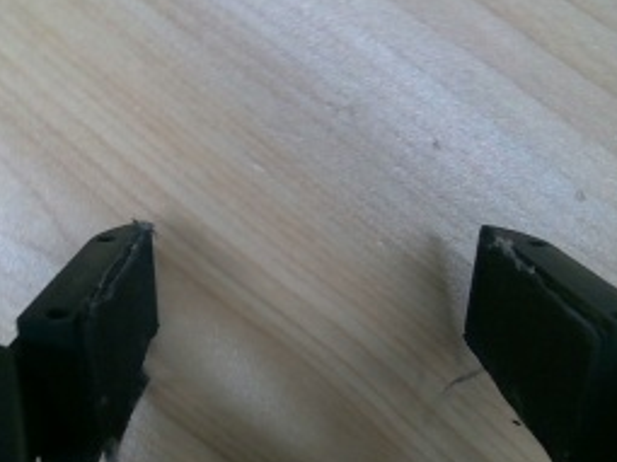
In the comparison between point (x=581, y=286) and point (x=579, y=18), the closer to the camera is point (x=581, y=286).
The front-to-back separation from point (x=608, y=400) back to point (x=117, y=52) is 1.4 inches.
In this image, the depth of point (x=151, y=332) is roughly 3.4 inches.
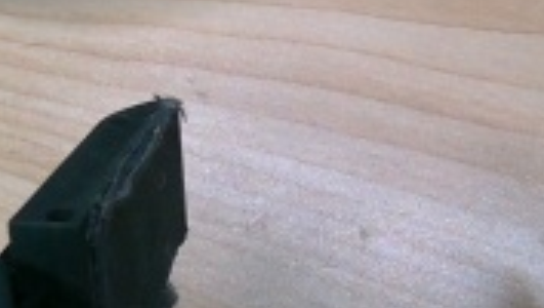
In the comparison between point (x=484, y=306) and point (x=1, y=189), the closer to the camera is point (x=484, y=306).
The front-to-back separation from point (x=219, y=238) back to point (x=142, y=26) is 1.1 inches.
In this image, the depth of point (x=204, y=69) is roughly 5.7 inches.
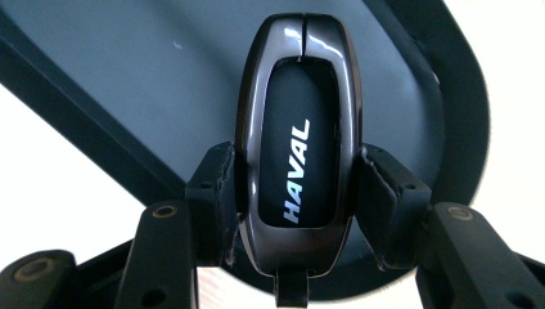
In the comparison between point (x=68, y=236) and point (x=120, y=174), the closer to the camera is point (x=120, y=174).
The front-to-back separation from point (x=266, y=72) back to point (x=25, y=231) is 2.9 inches.
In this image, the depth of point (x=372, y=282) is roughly 5.9 inches.
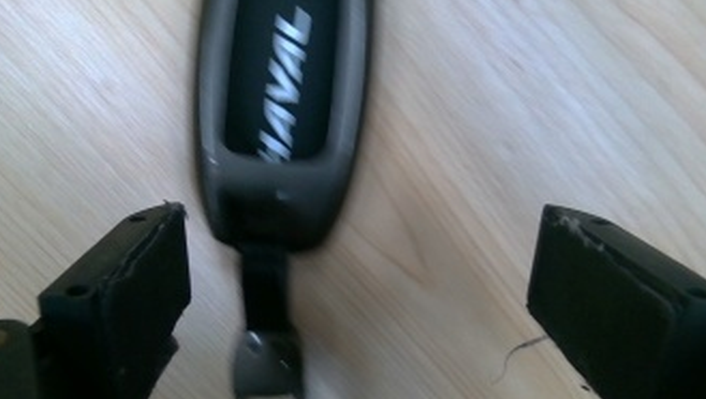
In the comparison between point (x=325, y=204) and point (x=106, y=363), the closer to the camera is point (x=106, y=363).
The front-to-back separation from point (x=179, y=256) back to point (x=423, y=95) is 1.2 inches.
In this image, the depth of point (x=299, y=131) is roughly 4.1 inches.
